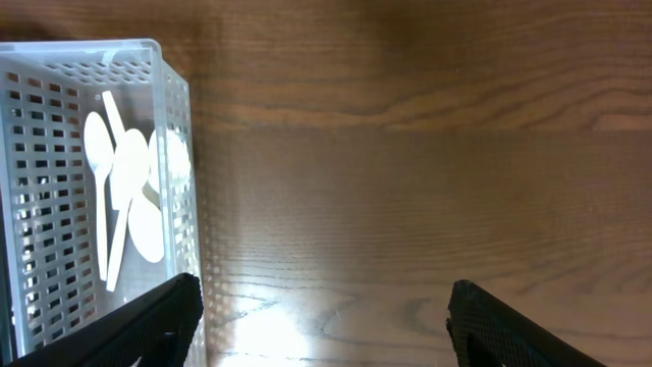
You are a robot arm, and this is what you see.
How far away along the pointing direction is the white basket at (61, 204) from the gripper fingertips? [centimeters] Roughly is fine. Approx. 19 cm.
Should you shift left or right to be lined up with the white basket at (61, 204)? Left.
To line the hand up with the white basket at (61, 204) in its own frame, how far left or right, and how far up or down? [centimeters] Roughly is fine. 24 cm left; 7 cm down.
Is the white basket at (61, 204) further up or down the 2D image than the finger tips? Up.
